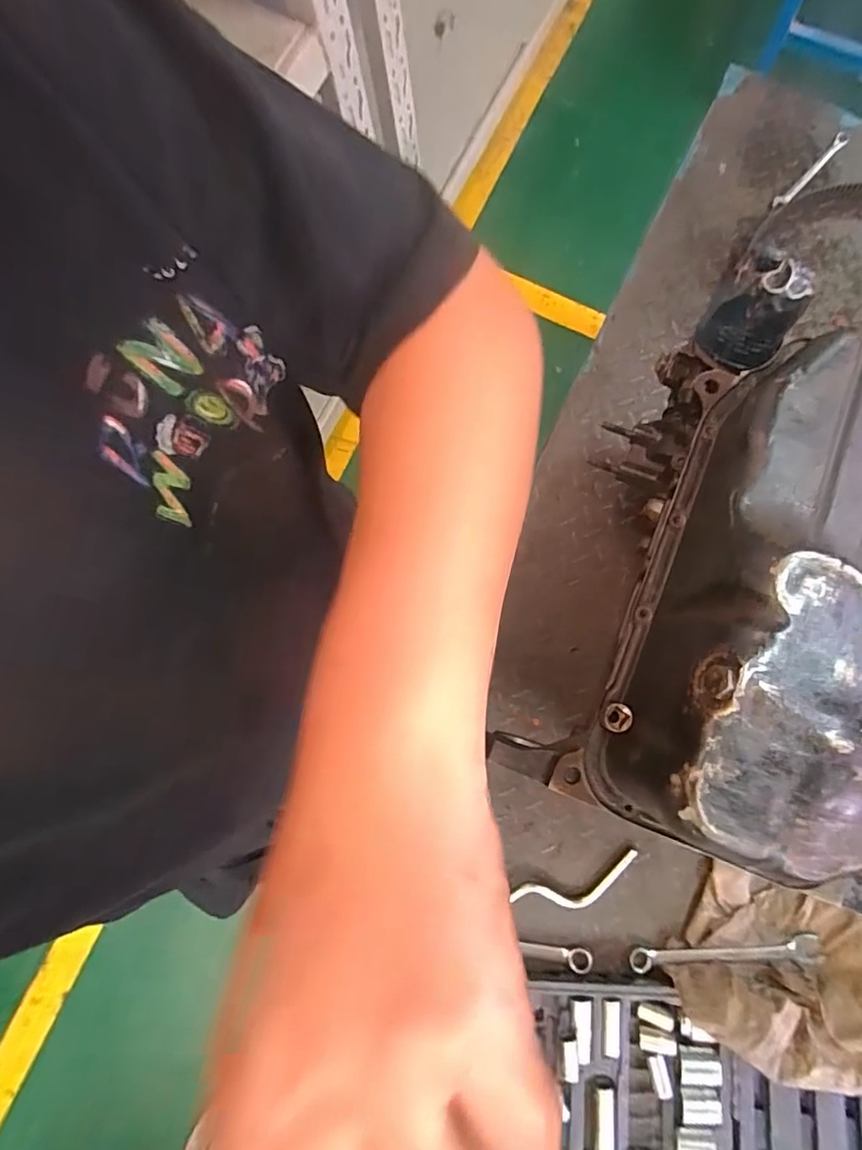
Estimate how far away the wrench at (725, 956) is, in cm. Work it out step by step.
Edges: (628, 960), (819, 948)
Physical size across the view ~ 23.5 cm
Size in the image = sqrt((819 - 628)**2 + (960 - 948)**2) = 191 px
Focal length ~ 550 px
Distance from the camera = focal length * physical size / size in the image = 550 * 23.5 / 191 = 67.7 cm
